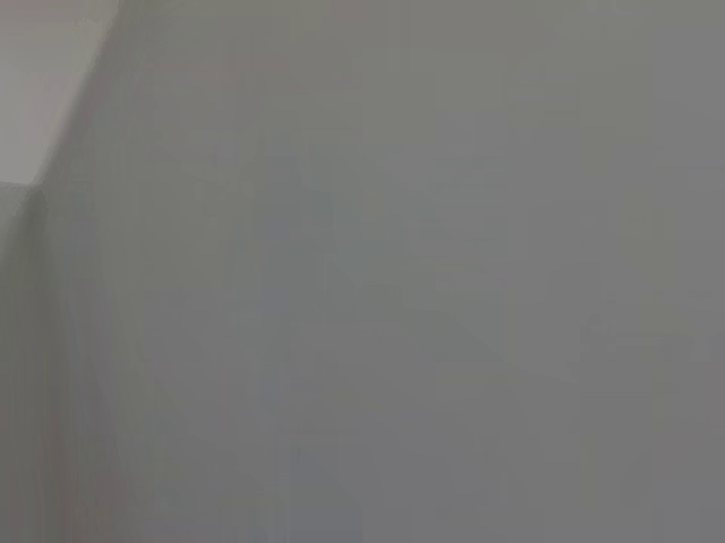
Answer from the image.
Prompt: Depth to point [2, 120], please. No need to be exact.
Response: Roughly 0.68 metres.

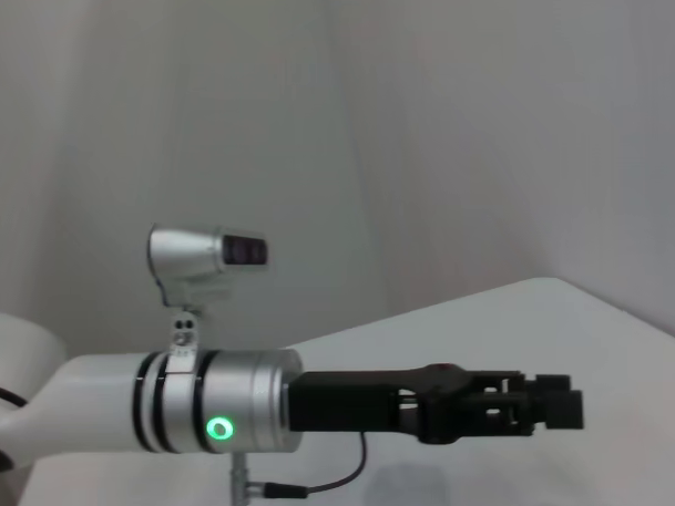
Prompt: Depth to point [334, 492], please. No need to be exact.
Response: Roughly 0.48 metres.

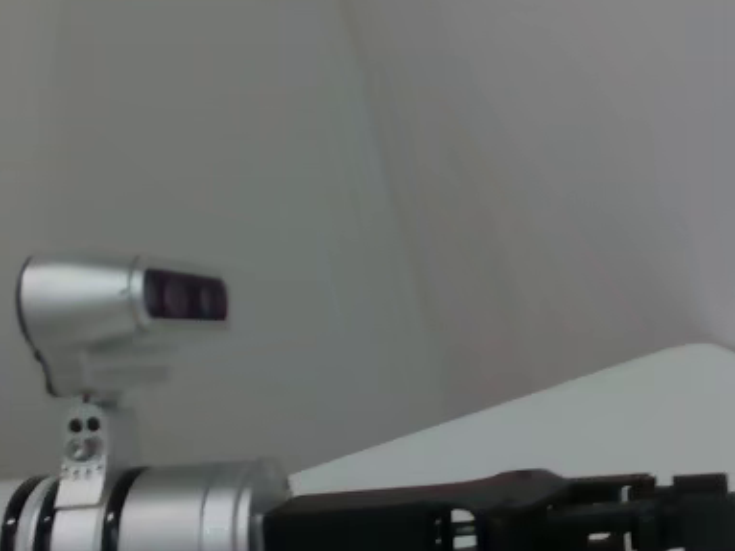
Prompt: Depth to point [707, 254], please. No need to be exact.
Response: Roughly 0.71 metres.

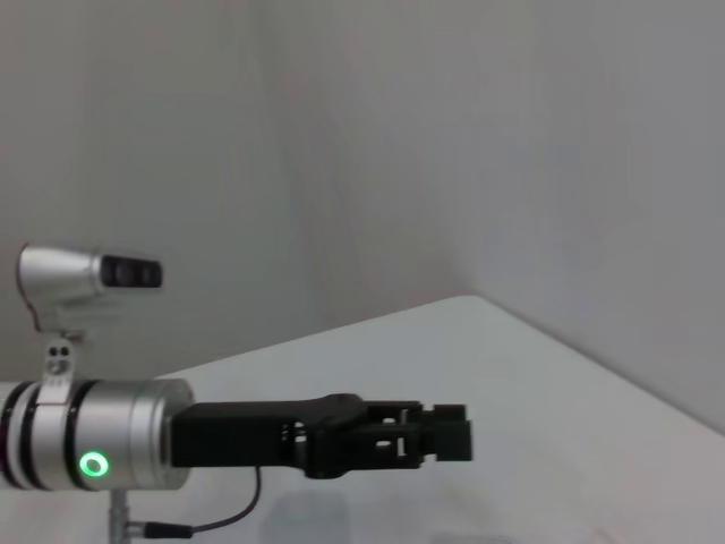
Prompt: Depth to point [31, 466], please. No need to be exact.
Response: Roughly 0.29 metres.

